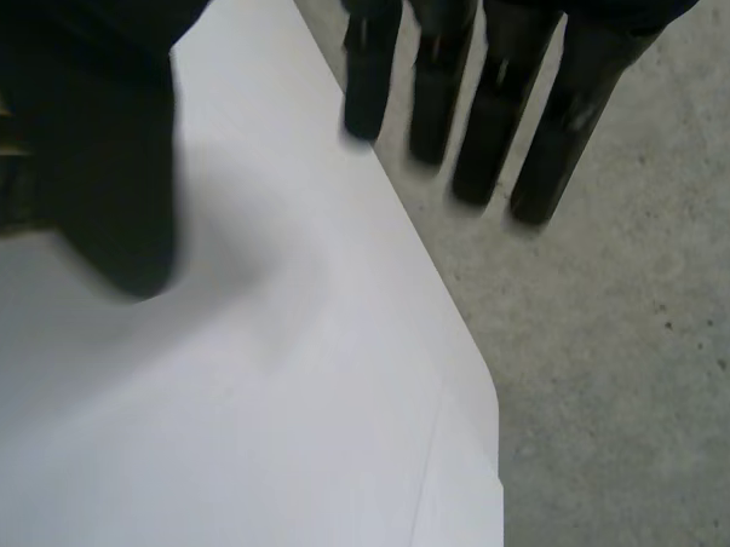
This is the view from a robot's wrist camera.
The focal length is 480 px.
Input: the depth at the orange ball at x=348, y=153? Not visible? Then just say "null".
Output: null
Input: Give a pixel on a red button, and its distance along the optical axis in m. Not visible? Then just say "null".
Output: null
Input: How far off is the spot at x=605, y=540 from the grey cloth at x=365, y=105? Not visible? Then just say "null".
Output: null
